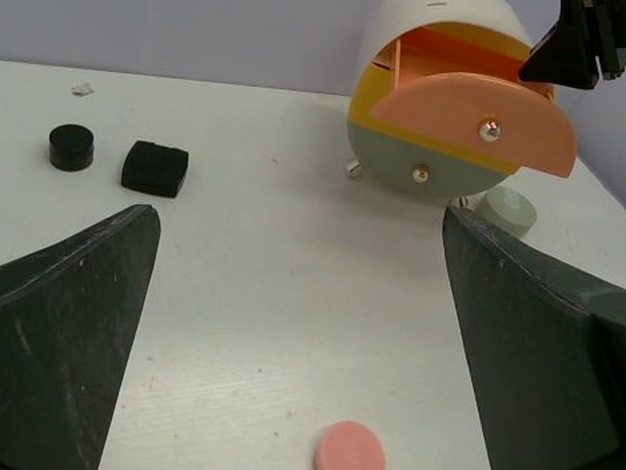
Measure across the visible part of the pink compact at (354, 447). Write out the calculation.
Real span ≈ 5.7 cm
Edge pixels: (314, 447), (382, 447)
Span in pixels = 382 − 314 = 68 px
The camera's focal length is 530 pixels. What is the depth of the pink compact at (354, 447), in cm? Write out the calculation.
Depth = focal length × real span ÷ span in pixels = 530 × 5.7 ÷ 68 = 44.4 cm
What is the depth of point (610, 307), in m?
0.076
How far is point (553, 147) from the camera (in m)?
0.505
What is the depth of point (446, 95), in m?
0.479
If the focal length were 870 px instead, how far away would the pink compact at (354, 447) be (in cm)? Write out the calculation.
Depth = focal length × real span ÷ span in pixels = 870 × 5.7 ÷ 68 = 72.9 cm
